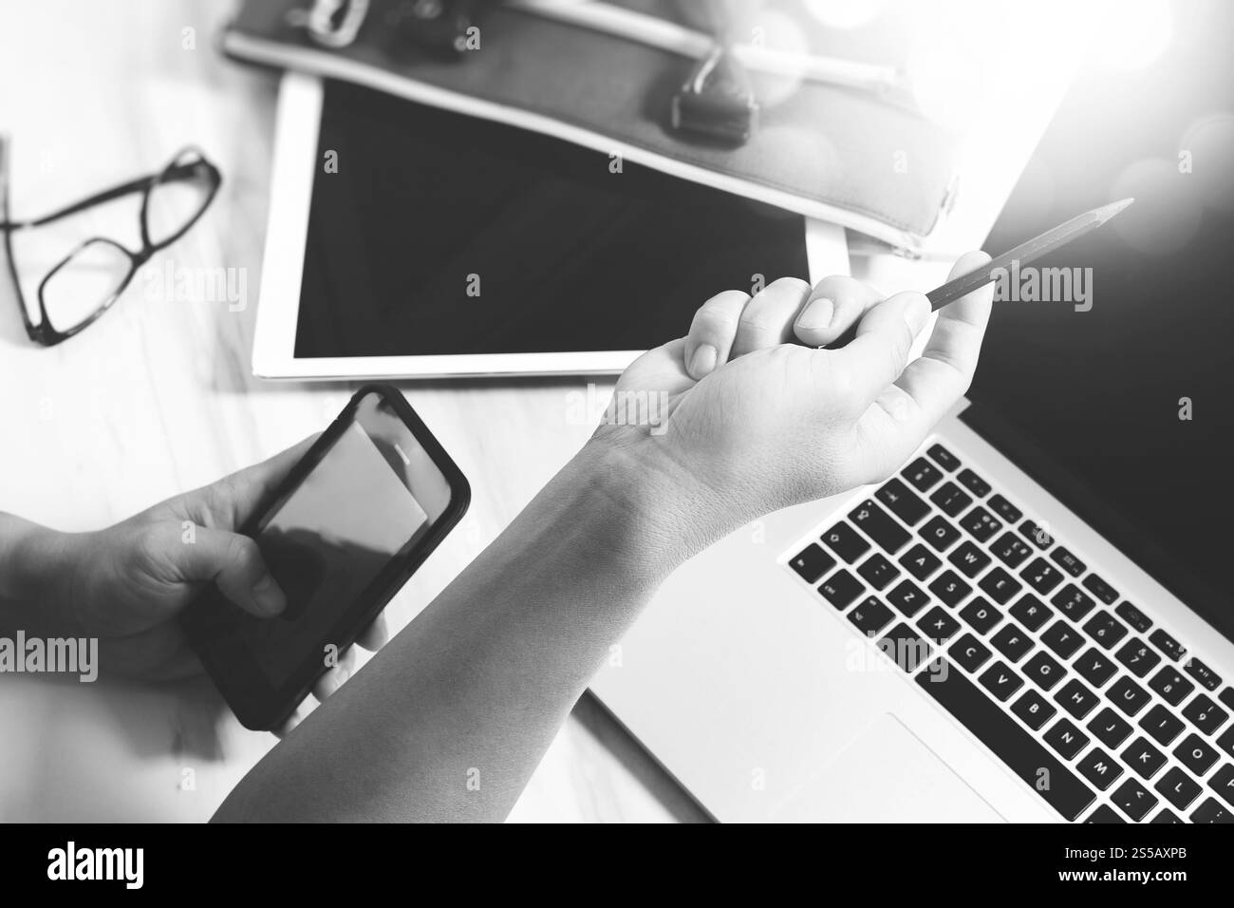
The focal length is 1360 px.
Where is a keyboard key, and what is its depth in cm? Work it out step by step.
Location: (1007, 740)
Edge pixels: (926, 671), (1086, 808)
Span in pixels = √((1086 − 926)² + (808 − 671)²) = 211 px
Physical span ≈ 8.1 cm
Depth = focal length × physical span ÷ span in pixels = 1360 × 8.1 ÷ 211 = 52.2 cm
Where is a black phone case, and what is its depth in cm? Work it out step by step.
Location: (378, 595)
Edge pixels: (227, 705), (427, 427)
Span in pixels = √((427 − 227)² + (705 − 427)²) = 342 px
Physical span ≈ 13.1 cm
Depth = focal length × physical span ÷ span in pixels = 1360 × 13.1 ÷ 342 = 52.1 cm
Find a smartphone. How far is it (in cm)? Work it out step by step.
Location: (332, 553)
Edge pixels: (229, 703), (420, 422)
Span in pixels = √((420 − 229)² + (703 − 422)²) = 340 px
Physical span ≈ 13.3 cm
Depth = focal length × physical span ÷ span in pixels = 1360 × 13.3 ÷ 340 = 53.2 cm
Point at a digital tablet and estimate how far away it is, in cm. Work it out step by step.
Location: (485, 247)
Edge pixels: (268, 233), (831, 252)
Span in pixels = √((831 − 268)² + (252 − 233)²) = 563 px
Physical span ≈ 25.6 cm
Depth = focal length × physical span ÷ span in pixels = 1360 × 25.6 ÷ 563 = 61.8 cm
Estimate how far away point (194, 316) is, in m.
0.628
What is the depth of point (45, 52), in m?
0.702
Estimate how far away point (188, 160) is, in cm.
66.8
